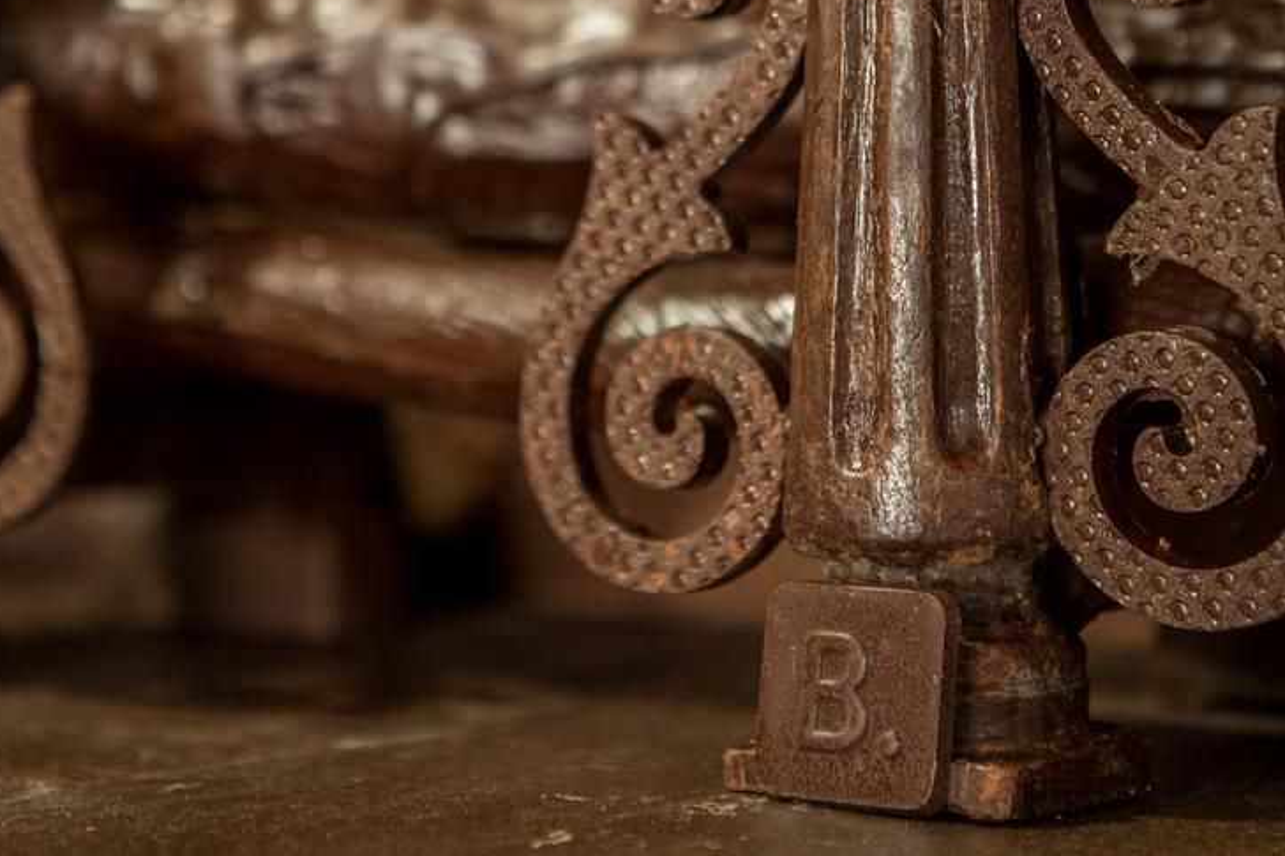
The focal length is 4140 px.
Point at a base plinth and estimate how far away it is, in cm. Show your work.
Position in the image: (901, 717)
Opposite edges: (761, 671), (1141, 793)
Size in pixels = sqrt((1141 - 761)**2 + (793 - 671)**2) = 399 px
Real size ~ 10.7 cm
Distance from the camera = focal length * real size / size in pixels = 4140 * 10.7 / 399 = 111.0 cm
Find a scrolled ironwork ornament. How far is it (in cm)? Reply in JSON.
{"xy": [950, 265], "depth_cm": 111.9}
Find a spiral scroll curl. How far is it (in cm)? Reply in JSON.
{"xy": [1217, 237], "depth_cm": 109.1}
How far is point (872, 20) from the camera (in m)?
1.129
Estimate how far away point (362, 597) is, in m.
1.527
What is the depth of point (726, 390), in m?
1.150
